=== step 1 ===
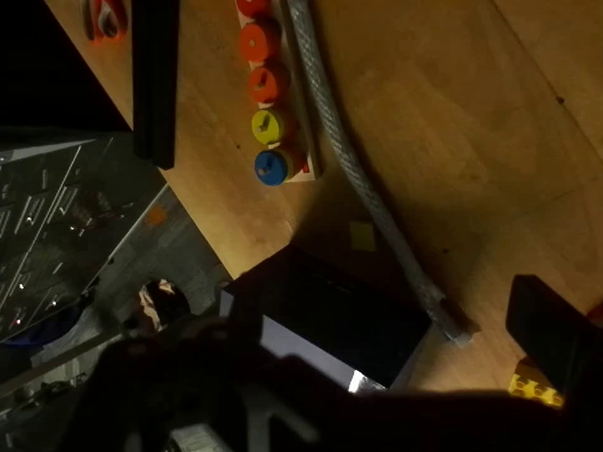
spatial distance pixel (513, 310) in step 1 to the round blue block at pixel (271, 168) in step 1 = 0.34m
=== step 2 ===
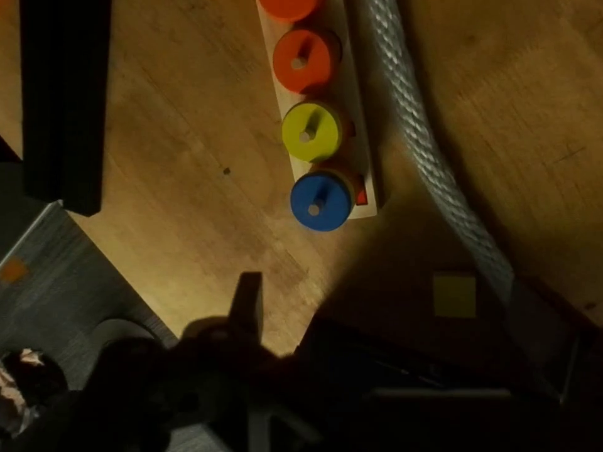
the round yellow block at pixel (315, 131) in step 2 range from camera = 0.27m
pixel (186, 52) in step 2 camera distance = 0.32m
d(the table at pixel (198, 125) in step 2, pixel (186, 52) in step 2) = 0.05m
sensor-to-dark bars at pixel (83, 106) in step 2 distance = 0.34m
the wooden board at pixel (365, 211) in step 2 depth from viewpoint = 0.31m
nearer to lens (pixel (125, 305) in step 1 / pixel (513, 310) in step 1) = Pixel (513, 310) in step 1
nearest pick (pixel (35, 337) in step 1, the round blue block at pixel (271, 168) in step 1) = The round blue block at pixel (271, 168) in step 1
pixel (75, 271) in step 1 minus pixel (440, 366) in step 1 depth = 1.66m
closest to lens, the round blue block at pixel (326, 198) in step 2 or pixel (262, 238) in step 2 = The round blue block at pixel (326, 198) in step 2
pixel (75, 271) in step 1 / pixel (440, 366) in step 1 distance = 2.06m
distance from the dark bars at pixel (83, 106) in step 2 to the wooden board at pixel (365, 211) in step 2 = 0.22m
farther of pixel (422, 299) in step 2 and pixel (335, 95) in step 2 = Pixel (422, 299) in step 2
